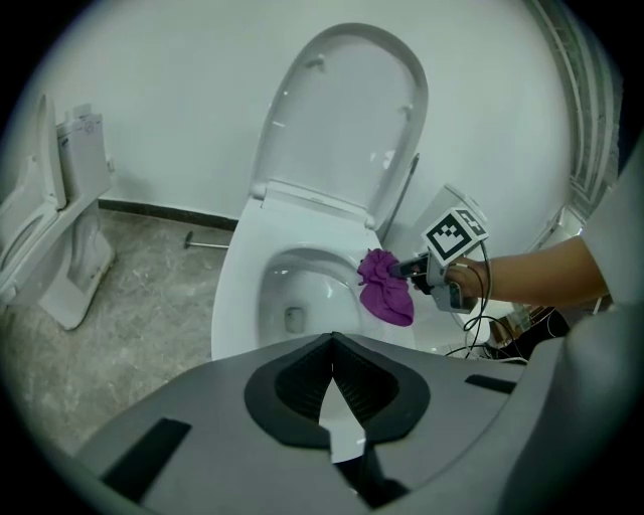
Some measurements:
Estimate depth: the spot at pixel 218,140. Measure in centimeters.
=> It's 51.5 cm away.
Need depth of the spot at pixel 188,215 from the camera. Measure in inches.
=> Its depth is about 29.0 in.
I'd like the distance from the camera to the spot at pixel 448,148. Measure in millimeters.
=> 616 mm from the camera.
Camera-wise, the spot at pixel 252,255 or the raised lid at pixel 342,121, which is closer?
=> Closer: the spot at pixel 252,255
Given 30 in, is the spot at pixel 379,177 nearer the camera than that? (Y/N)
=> Y
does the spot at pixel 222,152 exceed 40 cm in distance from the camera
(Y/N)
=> Y
